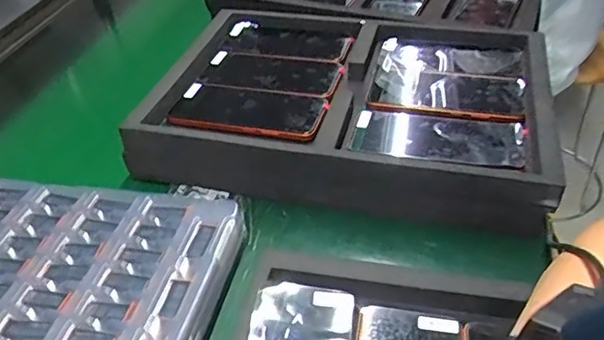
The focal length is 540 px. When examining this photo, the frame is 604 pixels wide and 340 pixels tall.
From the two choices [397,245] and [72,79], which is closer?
[397,245]

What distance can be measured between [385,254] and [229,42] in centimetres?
38.1

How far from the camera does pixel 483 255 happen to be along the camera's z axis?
50.6 cm

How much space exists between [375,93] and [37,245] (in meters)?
0.381

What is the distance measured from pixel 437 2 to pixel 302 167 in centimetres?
42.2

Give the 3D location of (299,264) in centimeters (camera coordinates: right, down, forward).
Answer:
(-0.2, 8.0, 45.8)

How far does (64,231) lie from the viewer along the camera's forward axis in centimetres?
49.1

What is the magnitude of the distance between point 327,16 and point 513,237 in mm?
402

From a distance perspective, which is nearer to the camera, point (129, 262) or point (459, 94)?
point (129, 262)

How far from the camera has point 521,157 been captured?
515 mm

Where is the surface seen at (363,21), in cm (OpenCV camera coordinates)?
(8.4, -20.3, 74.1)

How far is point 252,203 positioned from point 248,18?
32.3 centimetres

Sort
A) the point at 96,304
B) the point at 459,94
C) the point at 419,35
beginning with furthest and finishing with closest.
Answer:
the point at 419,35, the point at 459,94, the point at 96,304

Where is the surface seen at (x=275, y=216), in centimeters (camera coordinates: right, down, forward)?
(-2.7, 4.8, 55.6)

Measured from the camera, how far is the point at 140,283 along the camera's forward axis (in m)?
0.440

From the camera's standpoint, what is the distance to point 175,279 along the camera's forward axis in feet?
1.457

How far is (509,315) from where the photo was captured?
42.7 centimetres

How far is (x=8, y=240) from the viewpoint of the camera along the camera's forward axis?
19.27 inches

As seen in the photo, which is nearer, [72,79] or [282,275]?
[282,275]

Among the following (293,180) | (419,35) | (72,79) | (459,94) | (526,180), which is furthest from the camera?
(72,79)

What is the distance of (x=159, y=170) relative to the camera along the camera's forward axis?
58.7 cm

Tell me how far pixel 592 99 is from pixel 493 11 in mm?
886

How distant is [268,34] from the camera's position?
2.483 ft
